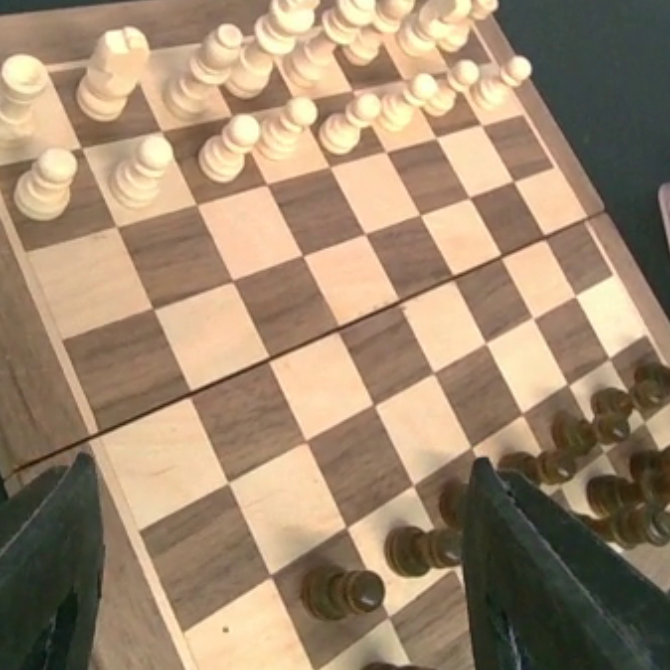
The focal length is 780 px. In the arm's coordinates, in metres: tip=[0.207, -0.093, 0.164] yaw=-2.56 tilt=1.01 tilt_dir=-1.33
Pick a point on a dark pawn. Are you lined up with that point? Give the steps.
Dark pawn: at (333, 593)
Going straight down, the gripper lands at: (29, 579)
Offset right in the image ≈ 0.079 m
Offset up in the image ≈ -0.002 m
Image right, in the arm's axes = (cos(yaw), sin(yaw)) = (cos(-2.56), sin(-2.56)) = (-0.836, -0.549)
Image up, in the arm's axes = (-sin(yaw), cos(yaw)) = (0.549, -0.836)
Move = offset right × image right + offset up × image up = 0.079 × (-0.836, -0.549) + (-0.002) × (0.549, -0.836) = (-0.067, -0.042) m
Goal = tip + move = (0.207, -0.093) + (-0.067, -0.042) = (0.140, -0.135) m
Length of the move = √((-0.067)² + (-0.042)²) = 0.079 m
Lined up (within 0.02 m)? 0.079 ≥ 0.02, so no
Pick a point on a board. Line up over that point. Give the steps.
Board: at (275, 474)
Going straight down, the gripper lands at: (29, 579)
Offset right in the image ≈ 0.066 m
Offset up in the image ≈ 0.032 m
Image right, in the arm's axes = (cos(yaw), sin(yaw)) = (cos(-2.56), sin(-2.56)) = (-0.836, -0.549)
Image up, in the arm's axes = (-sin(yaw), cos(yaw)) = (0.549, -0.836)
Move = offset right × image right + offset up × image up = 0.066 × (-0.836, -0.549) + 0.032 × (0.549, -0.836) = (-0.038, -0.063) m
Goal = tip + move = (0.207, -0.093) + (-0.038, -0.063) = (0.169, -0.156) m
Length of the move = √((-0.038)² + (-0.063)²) = 0.074 m
Lined up already (within 0.02 m)? 0.074 ≥ 0.02, so no
